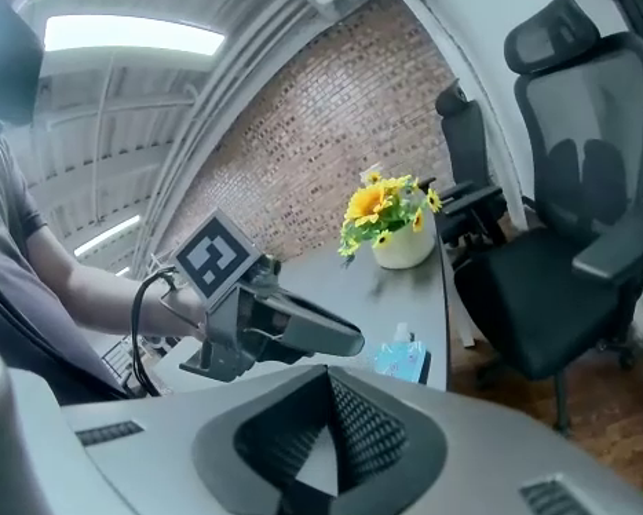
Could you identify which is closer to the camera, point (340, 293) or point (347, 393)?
point (347, 393)

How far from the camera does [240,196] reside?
2.791 metres

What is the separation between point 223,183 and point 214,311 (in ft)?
10.408

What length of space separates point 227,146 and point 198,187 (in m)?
1.032

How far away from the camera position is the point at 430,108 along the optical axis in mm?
1436

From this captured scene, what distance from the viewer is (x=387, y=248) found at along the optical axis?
1.205 ft

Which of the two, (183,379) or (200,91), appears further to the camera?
(200,91)

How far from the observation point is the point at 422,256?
0.357 m

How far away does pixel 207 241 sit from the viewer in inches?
6.78

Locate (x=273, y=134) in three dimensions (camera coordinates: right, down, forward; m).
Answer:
(-0.556, -1.411, 2.143)

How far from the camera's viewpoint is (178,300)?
196mm

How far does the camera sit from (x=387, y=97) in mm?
1531

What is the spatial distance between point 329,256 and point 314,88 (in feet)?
6.356

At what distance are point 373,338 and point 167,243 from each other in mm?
5776

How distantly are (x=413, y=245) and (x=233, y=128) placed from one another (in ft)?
9.336

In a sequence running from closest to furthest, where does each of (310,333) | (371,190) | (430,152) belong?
1. (310,333)
2. (371,190)
3. (430,152)

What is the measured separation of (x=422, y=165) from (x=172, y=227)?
482.6cm

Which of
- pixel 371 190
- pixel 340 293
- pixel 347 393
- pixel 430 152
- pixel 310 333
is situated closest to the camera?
pixel 347 393

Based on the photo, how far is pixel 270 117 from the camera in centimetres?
205.0

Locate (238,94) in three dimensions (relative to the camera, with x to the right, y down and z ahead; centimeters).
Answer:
(-99.5, -194.6, 200.9)

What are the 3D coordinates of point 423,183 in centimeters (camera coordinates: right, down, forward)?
(74.8, -54.3, 138.3)

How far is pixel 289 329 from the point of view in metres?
0.180
